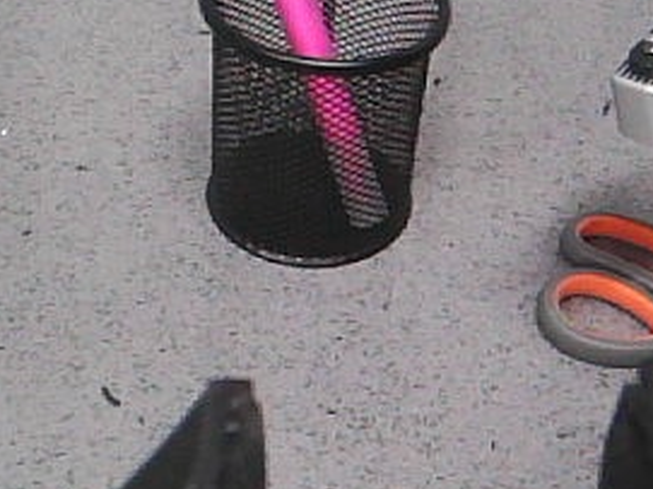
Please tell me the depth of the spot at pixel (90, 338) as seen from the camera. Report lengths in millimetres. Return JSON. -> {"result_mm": 420}
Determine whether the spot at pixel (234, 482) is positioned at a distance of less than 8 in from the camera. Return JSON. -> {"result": true}
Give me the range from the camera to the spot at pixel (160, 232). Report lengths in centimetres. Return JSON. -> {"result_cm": 45.7}
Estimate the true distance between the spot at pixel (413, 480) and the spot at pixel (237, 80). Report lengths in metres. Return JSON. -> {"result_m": 0.144}
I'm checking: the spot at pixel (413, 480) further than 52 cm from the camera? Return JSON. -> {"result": false}
